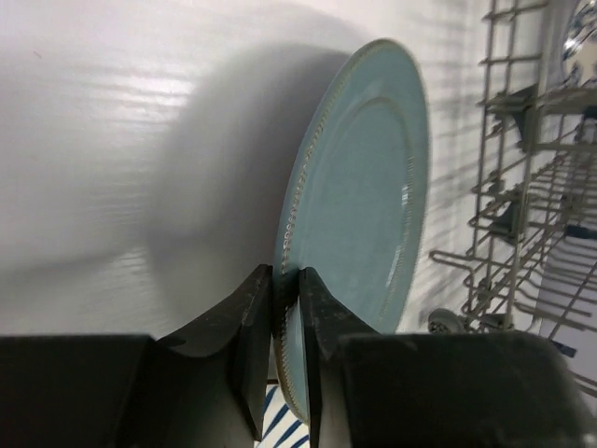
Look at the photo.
| the spot at pixel [82, 79] camera distance (mm) | 129 |
| the teal plate at [364, 187] camera depth (mm) | 222 |
| the spot at pixel [317, 65] vs the spot at pixel [325, 101] farther | spot at pixel [317, 65] |
| nearest to cam (the spot at pixel [401, 328]|the spot at pixel [242, 339]) | spot at pixel [242, 339] |
| measured depth of the spot at pixel [221, 263] (mm) | 187 |
| the spot at pixel [354, 145] camera range (mm) | 198 |
| Distance (the teal plate at [364, 187], the spot at pixel [401, 328]) (mm) | 187 |
| the spot at pixel [354, 145] distance from the spot at pixel [317, 65] (mm) | 50 |
